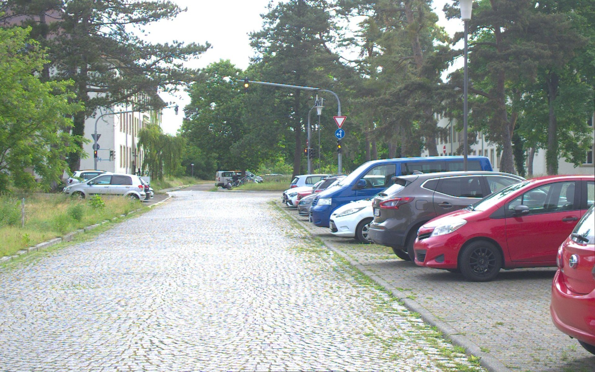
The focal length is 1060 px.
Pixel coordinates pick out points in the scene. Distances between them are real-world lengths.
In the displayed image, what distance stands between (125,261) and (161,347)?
916 centimetres

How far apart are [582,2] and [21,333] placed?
56969 millimetres

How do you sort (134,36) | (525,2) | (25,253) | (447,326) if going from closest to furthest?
(447,326), (25,253), (525,2), (134,36)

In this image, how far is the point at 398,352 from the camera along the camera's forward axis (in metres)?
9.25

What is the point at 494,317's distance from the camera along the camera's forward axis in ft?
38.2

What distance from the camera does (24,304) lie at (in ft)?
40.8

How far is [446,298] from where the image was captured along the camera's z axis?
13427mm

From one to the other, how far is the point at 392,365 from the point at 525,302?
4.74 m

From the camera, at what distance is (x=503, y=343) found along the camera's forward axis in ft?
32.2

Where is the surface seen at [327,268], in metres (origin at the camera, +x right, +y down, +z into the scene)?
(0.53, 1.42, 17.59)

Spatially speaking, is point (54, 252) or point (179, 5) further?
point (179, 5)

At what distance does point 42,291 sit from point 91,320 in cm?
314

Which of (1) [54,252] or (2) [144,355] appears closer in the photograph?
(2) [144,355]

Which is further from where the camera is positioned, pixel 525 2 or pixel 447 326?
pixel 525 2

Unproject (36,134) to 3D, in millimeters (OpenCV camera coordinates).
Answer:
(-11569, -2118, 47408)

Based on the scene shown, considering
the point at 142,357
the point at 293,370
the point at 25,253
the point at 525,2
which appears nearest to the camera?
the point at 293,370

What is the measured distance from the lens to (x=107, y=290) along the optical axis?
13.9 meters

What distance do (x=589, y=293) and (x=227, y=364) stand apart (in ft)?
9.32

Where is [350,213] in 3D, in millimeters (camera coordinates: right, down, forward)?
(1249, 706, 24288)

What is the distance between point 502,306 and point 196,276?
4.85 m

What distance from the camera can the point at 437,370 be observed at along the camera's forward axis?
341 inches

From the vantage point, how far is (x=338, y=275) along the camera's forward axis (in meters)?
16.6

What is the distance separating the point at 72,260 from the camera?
18.7 metres
